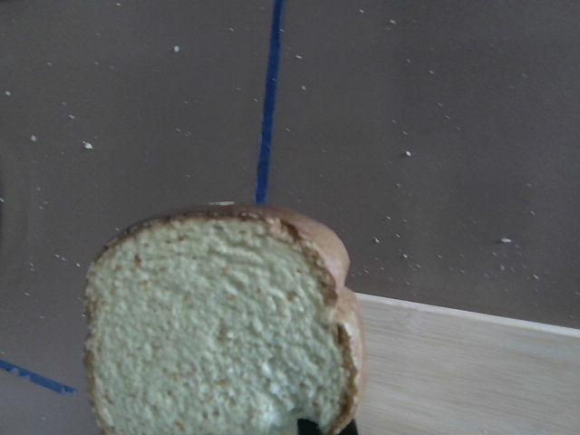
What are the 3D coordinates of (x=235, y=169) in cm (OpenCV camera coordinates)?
(-4.5, -3.8, 33.8)

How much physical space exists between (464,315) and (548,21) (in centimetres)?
18.7

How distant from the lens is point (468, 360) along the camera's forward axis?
25.0 cm

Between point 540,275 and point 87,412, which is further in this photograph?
point 87,412

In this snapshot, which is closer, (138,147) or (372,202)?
(372,202)

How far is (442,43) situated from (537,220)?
129 mm

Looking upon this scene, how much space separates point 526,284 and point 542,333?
3.1cm

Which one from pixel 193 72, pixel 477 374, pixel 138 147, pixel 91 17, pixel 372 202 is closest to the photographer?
pixel 477 374

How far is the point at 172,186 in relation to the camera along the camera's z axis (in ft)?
1.19

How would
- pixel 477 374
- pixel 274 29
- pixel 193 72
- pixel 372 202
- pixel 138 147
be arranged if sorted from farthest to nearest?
pixel 138 147, pixel 193 72, pixel 274 29, pixel 372 202, pixel 477 374

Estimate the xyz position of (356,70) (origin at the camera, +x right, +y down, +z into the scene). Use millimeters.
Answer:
(47, -104, 300)

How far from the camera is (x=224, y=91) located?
0.34 metres

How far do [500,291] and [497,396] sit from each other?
62mm

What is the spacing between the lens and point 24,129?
44.0cm

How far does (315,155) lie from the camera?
1.021 ft

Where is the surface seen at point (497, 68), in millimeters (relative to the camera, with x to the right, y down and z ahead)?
(130, -93, 264)

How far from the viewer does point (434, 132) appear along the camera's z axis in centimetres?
27.8

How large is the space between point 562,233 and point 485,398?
4.24 inches

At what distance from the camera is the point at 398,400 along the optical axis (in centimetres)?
26.5

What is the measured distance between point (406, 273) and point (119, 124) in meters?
0.29

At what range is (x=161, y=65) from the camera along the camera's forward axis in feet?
1.21

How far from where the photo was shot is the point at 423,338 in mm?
263

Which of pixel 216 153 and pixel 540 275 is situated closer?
pixel 540 275
